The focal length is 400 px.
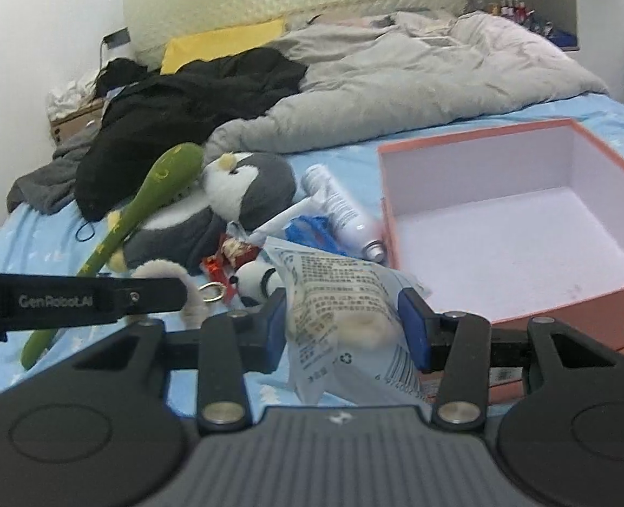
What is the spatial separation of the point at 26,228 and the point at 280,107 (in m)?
0.721

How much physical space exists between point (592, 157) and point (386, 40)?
2.734 feet

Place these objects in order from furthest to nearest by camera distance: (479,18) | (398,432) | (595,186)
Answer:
(479,18), (595,186), (398,432)

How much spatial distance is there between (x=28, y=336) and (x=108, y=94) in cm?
155.7

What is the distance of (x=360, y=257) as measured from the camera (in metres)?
0.515

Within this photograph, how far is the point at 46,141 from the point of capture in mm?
1715

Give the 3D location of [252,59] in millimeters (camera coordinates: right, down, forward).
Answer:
(-178, -545, 1043)

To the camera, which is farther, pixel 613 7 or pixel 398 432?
pixel 613 7

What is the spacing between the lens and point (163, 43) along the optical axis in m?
1.803

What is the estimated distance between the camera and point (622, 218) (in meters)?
0.392

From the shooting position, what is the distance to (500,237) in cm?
49.8

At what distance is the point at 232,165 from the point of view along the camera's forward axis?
59.9 centimetres

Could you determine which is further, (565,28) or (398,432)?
(565,28)

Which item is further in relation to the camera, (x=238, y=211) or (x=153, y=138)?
(x=153, y=138)

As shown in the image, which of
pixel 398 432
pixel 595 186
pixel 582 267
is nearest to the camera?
pixel 398 432

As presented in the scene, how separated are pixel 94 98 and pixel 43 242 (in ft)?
4.325

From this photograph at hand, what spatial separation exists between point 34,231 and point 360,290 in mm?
992

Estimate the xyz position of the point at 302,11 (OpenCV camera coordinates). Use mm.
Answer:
(-64, -1184, 1728)

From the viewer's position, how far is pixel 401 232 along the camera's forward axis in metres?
0.560

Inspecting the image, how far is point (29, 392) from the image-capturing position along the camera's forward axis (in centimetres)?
5.7

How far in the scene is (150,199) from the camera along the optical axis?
0.556 metres

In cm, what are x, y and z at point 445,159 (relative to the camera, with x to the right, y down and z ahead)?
(18.7, -13.0, 53.1)

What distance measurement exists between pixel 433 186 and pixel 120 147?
60.4 centimetres
